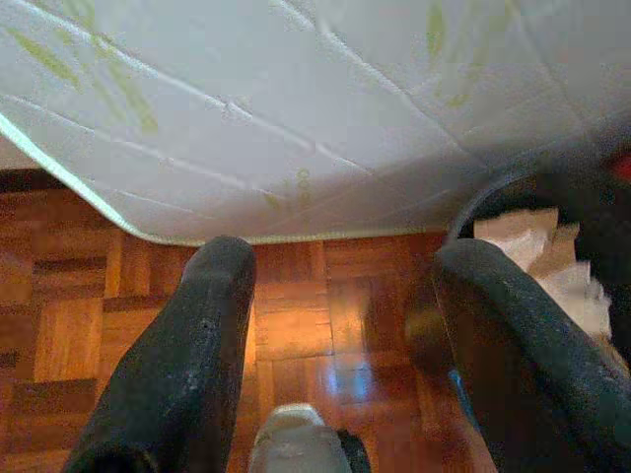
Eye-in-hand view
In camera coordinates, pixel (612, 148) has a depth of 17.5 inches.
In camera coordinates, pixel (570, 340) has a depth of 2.5 inches.
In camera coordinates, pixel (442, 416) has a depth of 24.3 inches.
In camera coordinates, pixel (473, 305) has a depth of 3.2 inches.
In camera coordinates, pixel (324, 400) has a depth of 24.0 inches.
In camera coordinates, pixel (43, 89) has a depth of 13.1 inches.
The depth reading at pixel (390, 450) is 23.5 inches.
